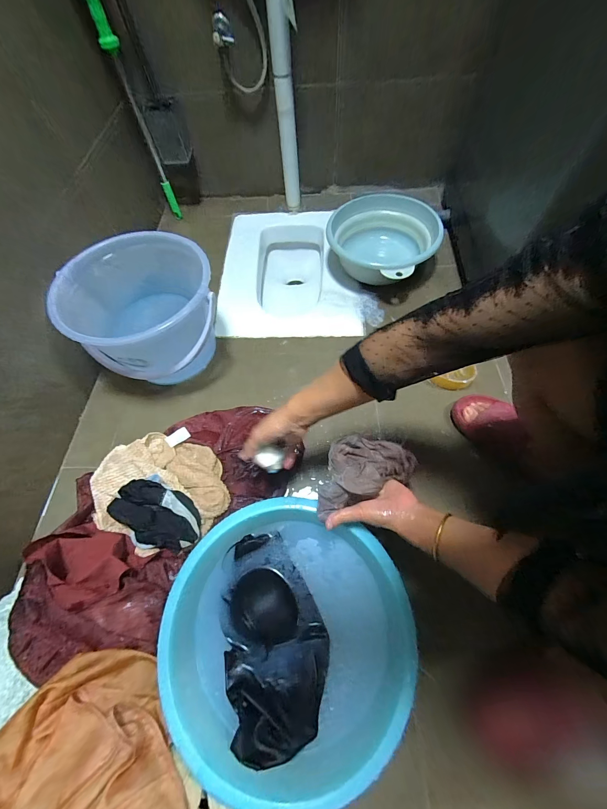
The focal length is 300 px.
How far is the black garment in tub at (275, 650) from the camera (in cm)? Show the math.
Opposite edges: (266, 532), (281, 766)
Actual span ≈ 34.9 cm
Apparent span = sqrt((281 - 266)^2 + (766 - 532)^2) = 234 px
Distance from the camera = focal length * actual span / apparent span = 300 * 34.9 / 234 = 44.7 cm
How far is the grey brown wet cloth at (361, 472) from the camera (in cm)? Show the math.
Opposite edges: (318, 501), (416, 459)
Actual span ≈ 16.6 cm
Apparent span = sqrt((416 - 318)^2 + (501 - 459)^2) = 107 px
Distance from the camera = focal length * actual span / apparent span = 300 * 16.6 / 107 = 46.5 cm
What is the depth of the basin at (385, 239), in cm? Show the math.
Opposite edges: (325, 235), (444, 235)
Actual span ≈ 34.2 cm
Apparent span = 444 - 325 = 119 px
Distance from the camera = focal length * actual span / apparent span = 300 * 34.2 / 119 = 86.2 cm
